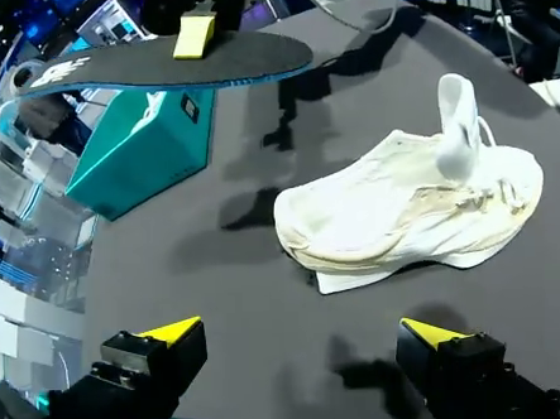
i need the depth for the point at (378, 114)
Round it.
approximately 37 cm
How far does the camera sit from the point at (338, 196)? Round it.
approximately 22 cm
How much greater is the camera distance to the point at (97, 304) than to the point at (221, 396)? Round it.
approximately 18 cm
